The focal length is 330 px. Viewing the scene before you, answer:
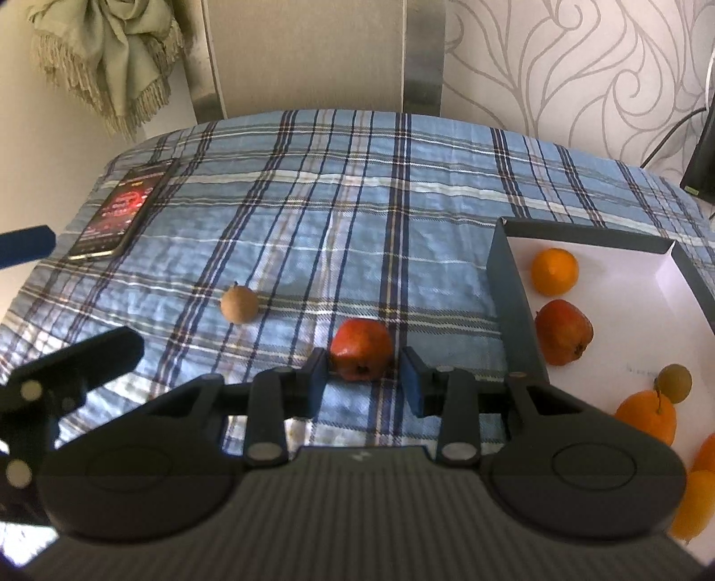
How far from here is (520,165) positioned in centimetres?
31.7

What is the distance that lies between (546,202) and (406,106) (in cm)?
24.9

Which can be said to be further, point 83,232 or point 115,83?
point 115,83

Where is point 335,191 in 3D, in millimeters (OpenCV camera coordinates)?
(-24, -73, 285)

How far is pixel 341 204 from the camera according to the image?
27.0cm

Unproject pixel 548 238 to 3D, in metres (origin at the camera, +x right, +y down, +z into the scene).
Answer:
(0.126, -0.024, 0.198)

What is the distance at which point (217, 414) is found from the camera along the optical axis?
70 mm

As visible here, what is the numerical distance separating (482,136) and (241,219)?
10.52 inches

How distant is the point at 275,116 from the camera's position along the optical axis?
1.155ft

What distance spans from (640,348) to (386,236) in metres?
0.20

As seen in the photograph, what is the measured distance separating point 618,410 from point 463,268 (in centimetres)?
13.7

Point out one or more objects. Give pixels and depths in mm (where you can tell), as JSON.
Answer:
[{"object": "small greenish-brown fruit", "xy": [675, 381]}, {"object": "round orange", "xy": [554, 270], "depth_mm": 184}, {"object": "red apple-like fruit", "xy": [362, 349], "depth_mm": 153}]

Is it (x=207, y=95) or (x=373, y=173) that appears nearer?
(x=373, y=173)

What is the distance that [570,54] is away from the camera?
13.70 inches

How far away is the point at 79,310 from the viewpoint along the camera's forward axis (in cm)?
19.5

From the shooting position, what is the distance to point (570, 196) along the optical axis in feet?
0.95

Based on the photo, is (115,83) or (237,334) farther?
(115,83)

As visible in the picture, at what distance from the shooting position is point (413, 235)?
24.4 cm
